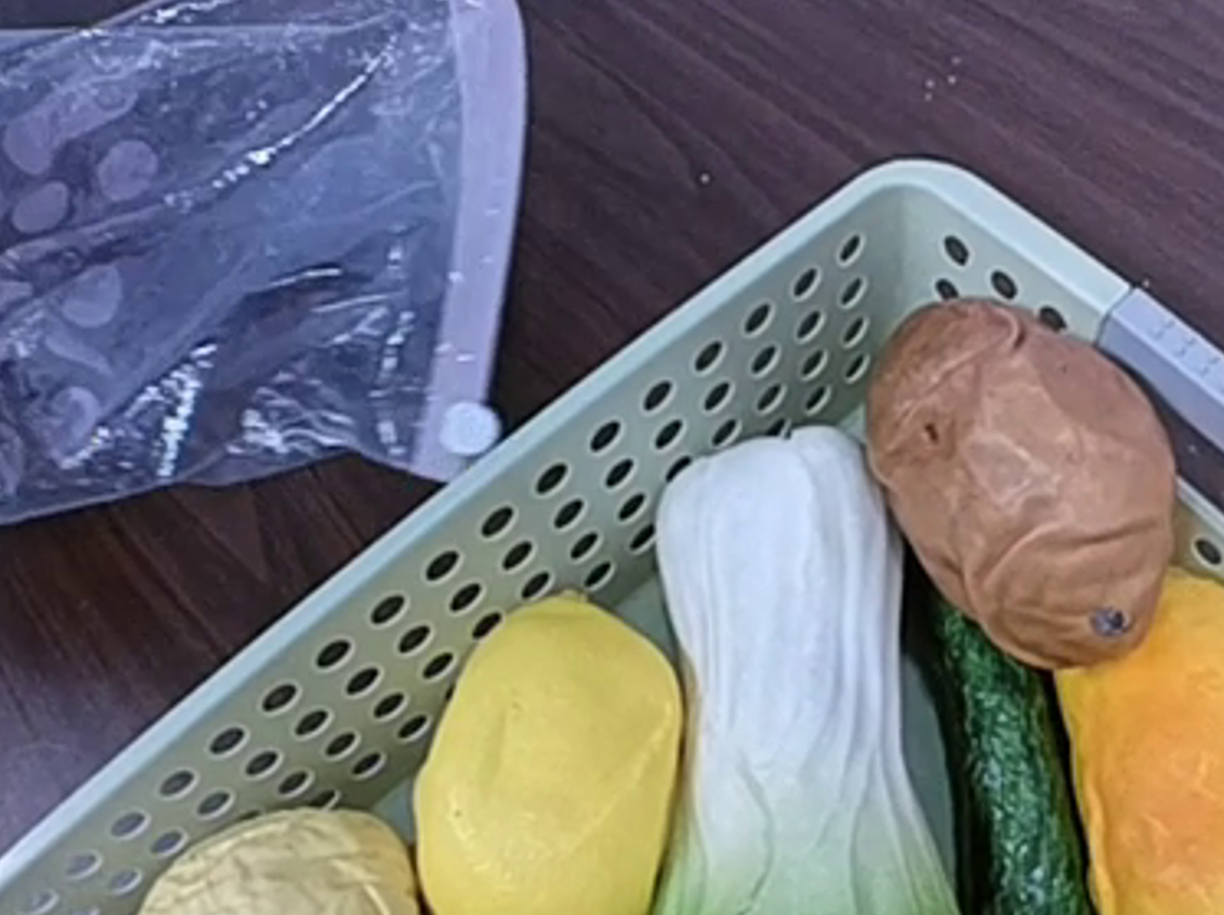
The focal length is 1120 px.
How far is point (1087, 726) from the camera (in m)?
0.229
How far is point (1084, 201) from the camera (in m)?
0.346
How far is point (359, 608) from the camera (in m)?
0.217
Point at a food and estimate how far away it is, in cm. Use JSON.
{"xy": [1022, 457], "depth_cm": 20.4}
